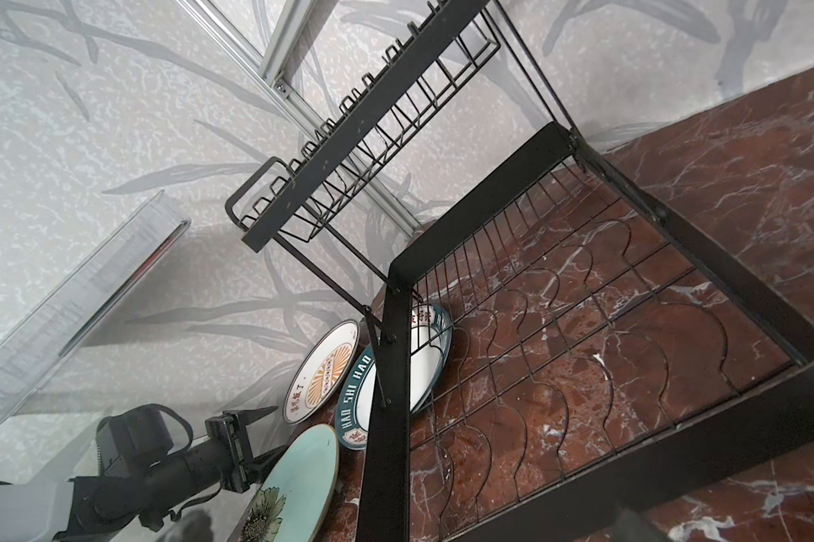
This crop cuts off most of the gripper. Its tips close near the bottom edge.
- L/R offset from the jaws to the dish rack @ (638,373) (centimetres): 16 right
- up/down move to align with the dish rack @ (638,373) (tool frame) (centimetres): 9 down
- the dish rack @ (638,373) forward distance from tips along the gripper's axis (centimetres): 18
